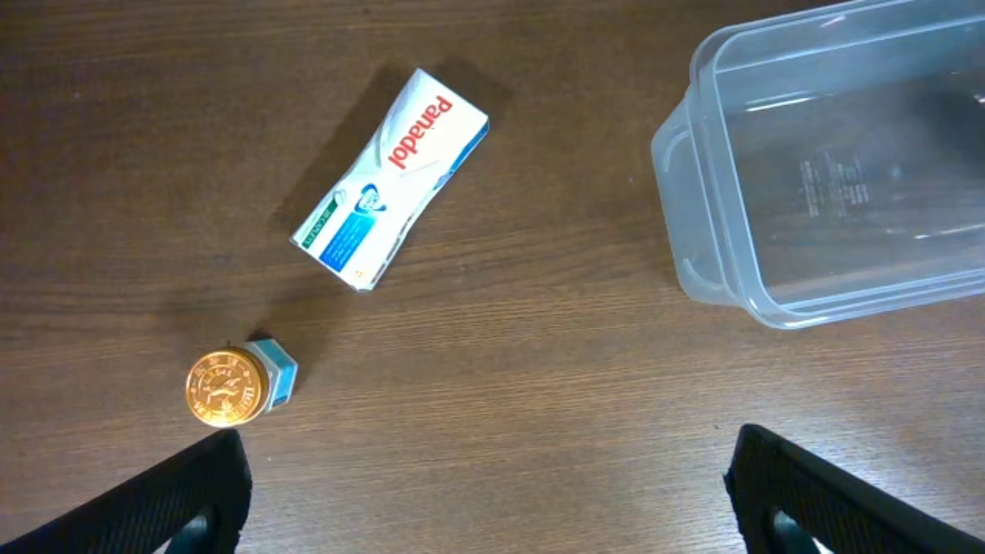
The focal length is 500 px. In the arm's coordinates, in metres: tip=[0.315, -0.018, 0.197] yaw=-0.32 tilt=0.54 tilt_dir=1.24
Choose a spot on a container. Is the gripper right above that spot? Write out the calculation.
Container: at (819, 140)
Going straight down, the gripper lands at: (491, 362)
Error right in the picture ≈ 0.206 m
Error up in the picture ≈ 0.139 m
Picture right, in the arm's axes = (cos(yaw), sin(yaw)) = (cos(-0.32), sin(-0.32)) = (0.949, -0.315)
Picture up, in the arm's axes = (-sin(yaw), cos(yaw)) = (0.315, 0.949)
Move = error right * picture right + error up * picture up = 0.206 * (0.949, -0.315) + 0.139 * (0.315, 0.949) = (0.239, 0.067) m
Target = tip + move = (0.315, -0.018) + (0.239, 0.067) = (0.554, 0.049) m
Length of the move = sqrt(0.239^2 + 0.067^2) = 0.248 m
Lined up (within 0.02 m)? 0.248 >= 0.02, so no
